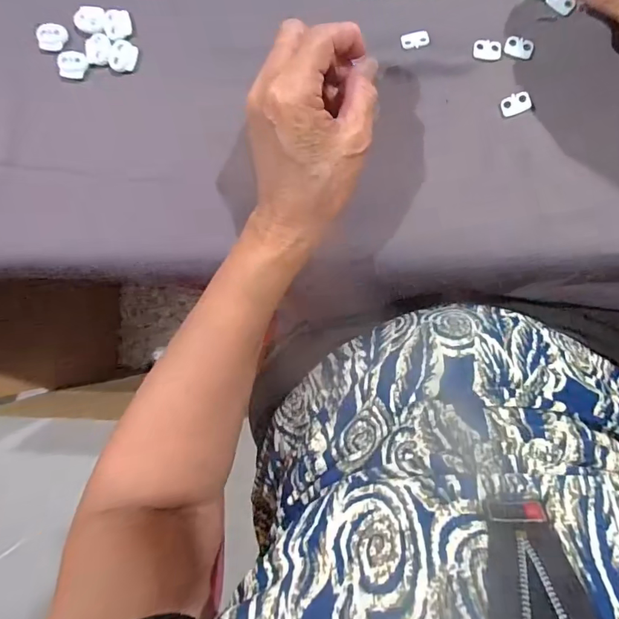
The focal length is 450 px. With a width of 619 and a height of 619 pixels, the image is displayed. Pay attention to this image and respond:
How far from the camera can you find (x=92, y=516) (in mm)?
310

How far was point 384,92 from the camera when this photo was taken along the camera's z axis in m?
0.29

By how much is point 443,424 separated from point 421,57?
242mm

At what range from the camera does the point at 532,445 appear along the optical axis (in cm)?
24.1

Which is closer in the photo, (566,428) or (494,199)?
(566,428)

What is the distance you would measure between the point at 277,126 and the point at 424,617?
235mm

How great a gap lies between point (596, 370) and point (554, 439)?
0.10 metres

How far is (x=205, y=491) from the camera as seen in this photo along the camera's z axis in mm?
310

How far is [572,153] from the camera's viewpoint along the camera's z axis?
27.0 cm

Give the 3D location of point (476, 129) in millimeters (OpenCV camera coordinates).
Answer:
(115, -124, 284)

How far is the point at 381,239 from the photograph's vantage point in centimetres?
30.7

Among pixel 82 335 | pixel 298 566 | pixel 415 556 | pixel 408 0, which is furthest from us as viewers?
pixel 82 335

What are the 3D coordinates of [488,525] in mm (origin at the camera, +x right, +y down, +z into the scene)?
(81, 95, 202)

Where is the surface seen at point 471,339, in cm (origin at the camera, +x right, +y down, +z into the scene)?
(11.5, 2.0, 30.6)

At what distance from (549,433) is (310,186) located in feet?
0.64

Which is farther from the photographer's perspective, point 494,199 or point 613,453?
point 494,199

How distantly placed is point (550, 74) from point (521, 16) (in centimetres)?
4.5

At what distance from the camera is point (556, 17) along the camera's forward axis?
265 mm

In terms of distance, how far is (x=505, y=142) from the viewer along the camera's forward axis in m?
0.28

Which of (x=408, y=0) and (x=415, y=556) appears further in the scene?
(x=408, y=0)

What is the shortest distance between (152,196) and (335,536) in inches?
44.68

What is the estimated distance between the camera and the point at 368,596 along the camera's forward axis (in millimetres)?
193

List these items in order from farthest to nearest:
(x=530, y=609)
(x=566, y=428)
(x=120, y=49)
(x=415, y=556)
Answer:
(x=120, y=49), (x=566, y=428), (x=415, y=556), (x=530, y=609)
